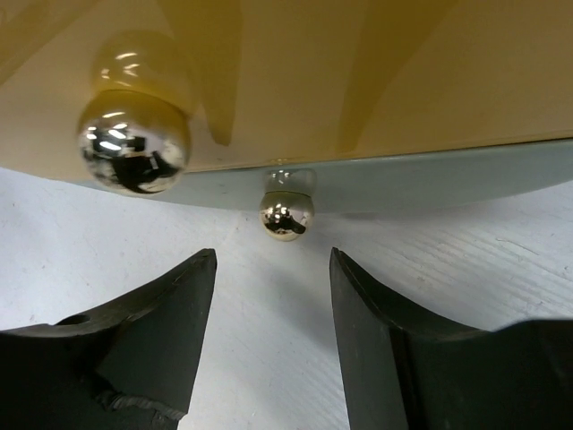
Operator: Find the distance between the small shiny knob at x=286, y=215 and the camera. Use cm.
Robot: The depth is 13.6 cm.
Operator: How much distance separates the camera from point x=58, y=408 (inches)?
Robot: Its depth is about 2.1 in.
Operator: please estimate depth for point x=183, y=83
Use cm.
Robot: It's 6.8 cm away.
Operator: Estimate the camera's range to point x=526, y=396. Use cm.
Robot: The depth is 3.5 cm.
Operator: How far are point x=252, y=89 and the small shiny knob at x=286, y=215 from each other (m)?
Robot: Just about 0.073 m.
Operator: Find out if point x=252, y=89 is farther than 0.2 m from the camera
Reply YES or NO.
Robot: NO.
